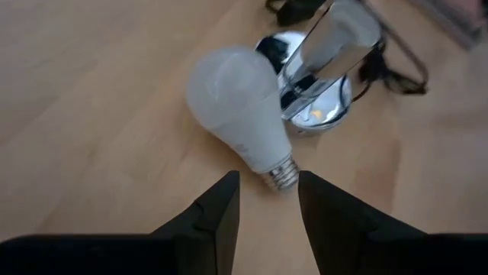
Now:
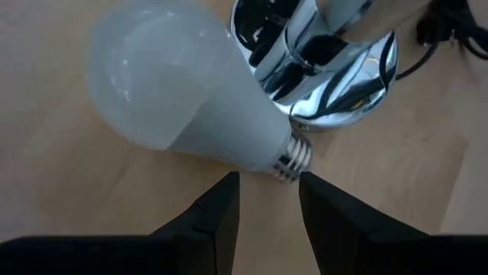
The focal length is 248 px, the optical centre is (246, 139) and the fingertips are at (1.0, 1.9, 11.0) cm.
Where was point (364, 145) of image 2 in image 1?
[337, 146]
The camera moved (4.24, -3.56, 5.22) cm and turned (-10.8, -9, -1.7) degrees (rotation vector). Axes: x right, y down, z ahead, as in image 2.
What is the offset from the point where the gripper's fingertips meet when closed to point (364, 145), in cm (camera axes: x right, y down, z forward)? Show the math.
Match in image 1: (337, 146)
Lens distortion: small
Without the rotation = (337, 146) rotated by (10.8, 9, 1.7) degrees = (386, 101)
Parallax in y = 101 − 145 = -44 px
Pixels from centre = 101 − 139 = -38 px
Depth = (focal length × move down − pixels from centre × move ahead) / parallax = (248 × (-3.56) − (-38) × 5.22) / (-44) = (-882.88 − (-198.36)) / (-44) = -684.52 / (-44) = 15.6 cm
Right of the camera = (x − centre x) × depth / focal length = (364 − 246) × 15.6 / 248 = 7.4 cm
Down from the camera = (y − centre y) × depth / focal length = (145 − 139) × 15.6 / 248 = 0.4 cm
Offset = (right, down, depth) − fingertips = (7.4, 0.4, 15.6) − (1.0, 1.9, 11.0) = (6.4, -1.5, 4.6) cm
Would closing now pinch that exact spot? no
